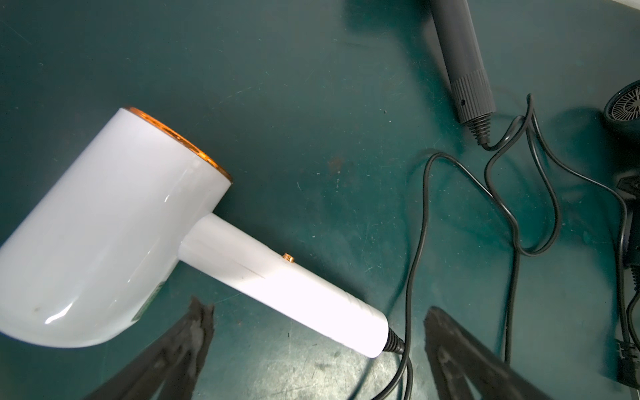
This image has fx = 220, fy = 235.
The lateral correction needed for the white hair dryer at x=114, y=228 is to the left.
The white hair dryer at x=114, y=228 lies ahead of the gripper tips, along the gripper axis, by 2.8 cm.
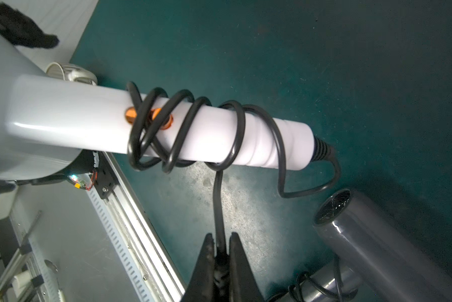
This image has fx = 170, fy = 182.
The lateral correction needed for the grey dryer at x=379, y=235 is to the right.
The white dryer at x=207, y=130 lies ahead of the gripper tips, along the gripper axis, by 3.0 cm.
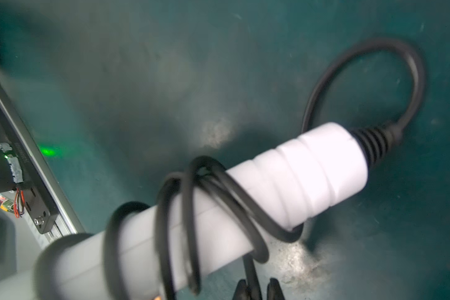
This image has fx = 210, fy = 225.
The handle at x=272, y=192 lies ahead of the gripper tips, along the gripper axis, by 0.7 cm.
